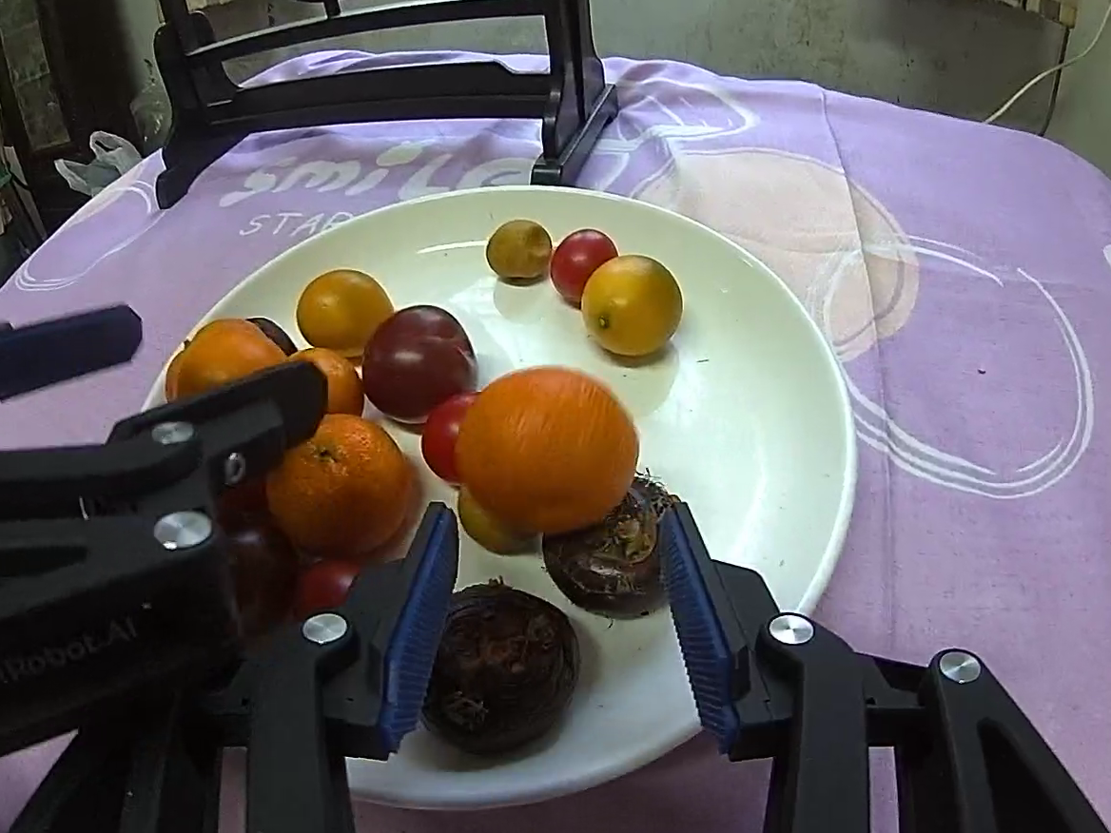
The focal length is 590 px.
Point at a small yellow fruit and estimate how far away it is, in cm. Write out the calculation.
Location: (633, 303)
Opposite edges: (596, 270), (668, 342)
Span in the image = sqrt((668 - 596)^2 + (342 - 270)^2) = 102 px
Actual span ≈ 3.7 cm
Distance = focal length * actual span / span in the image = 590 * 3.7 / 102 = 21.4 cm
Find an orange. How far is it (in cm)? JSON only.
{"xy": [549, 441], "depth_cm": 13.2}
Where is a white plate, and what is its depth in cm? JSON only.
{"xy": [745, 419], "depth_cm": 19.8}
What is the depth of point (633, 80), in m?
0.421
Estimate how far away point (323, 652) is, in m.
0.070
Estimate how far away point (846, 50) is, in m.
0.756
